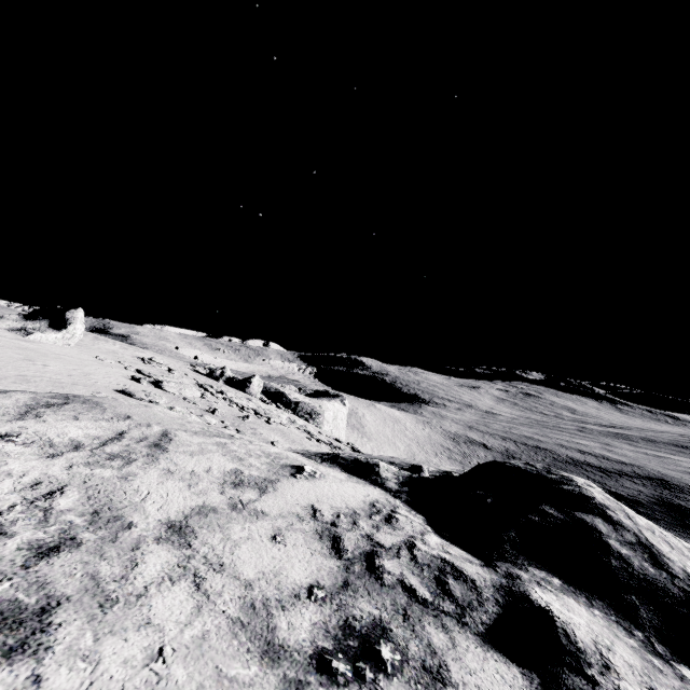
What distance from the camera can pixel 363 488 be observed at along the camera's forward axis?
27.4ft

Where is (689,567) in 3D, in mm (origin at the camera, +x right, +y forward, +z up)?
(7040, 7051, -4550)

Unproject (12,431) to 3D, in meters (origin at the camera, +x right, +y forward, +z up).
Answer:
(-6.01, 6.23, -1.57)

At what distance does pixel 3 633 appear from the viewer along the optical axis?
2938 mm

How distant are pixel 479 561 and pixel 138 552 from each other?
552 centimetres

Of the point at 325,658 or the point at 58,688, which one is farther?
the point at 325,658

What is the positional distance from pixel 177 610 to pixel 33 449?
173 inches

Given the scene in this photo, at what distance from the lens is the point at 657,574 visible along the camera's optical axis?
6422 millimetres

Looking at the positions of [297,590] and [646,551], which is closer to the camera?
[297,590]

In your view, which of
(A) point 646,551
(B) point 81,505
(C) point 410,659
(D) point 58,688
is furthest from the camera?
(A) point 646,551

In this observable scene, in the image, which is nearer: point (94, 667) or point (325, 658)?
point (94, 667)

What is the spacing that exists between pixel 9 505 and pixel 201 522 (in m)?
2.38

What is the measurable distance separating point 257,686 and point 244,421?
1847 cm

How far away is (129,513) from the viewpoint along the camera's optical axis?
4980mm

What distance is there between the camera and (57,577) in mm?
3646

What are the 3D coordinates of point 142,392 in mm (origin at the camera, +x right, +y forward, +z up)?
(-9004, 15367, -2137)

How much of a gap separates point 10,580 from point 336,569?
376 cm

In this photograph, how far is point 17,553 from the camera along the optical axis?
3.74 metres

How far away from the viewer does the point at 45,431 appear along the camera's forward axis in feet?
21.7

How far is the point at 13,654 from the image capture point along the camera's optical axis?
2.80 meters

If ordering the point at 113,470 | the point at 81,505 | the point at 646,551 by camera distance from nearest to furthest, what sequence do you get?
the point at 81,505, the point at 113,470, the point at 646,551

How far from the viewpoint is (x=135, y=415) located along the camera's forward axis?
28.7 feet

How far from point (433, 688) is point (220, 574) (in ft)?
9.06
